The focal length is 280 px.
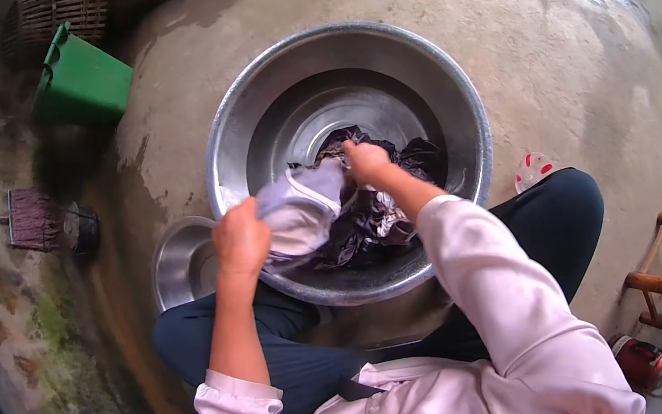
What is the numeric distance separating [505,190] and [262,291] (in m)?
0.671

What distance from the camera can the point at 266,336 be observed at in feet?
1.524

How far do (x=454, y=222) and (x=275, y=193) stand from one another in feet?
0.861

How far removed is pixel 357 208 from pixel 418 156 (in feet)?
0.689

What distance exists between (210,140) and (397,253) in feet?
1.748

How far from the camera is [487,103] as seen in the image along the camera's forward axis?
0.663 meters

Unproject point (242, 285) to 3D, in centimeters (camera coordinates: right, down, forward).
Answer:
(-10.1, 9.0, 29.4)

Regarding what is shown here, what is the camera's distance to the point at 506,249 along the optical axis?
0.255m

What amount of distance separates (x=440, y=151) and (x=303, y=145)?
0.374 m

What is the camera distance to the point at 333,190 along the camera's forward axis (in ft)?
1.700

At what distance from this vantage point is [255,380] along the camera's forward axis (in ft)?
0.963

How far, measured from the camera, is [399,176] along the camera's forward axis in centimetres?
44.7

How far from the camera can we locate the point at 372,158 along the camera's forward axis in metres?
0.516

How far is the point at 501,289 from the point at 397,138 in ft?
1.803

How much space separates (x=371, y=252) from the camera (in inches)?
24.96

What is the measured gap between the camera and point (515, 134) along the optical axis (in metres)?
0.646

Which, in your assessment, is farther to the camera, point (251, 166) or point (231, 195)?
point (251, 166)

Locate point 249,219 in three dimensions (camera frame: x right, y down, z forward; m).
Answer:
(-0.105, 0.017, 0.341)

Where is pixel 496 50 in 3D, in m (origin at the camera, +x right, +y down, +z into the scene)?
(0.530, -0.501, 0.661)
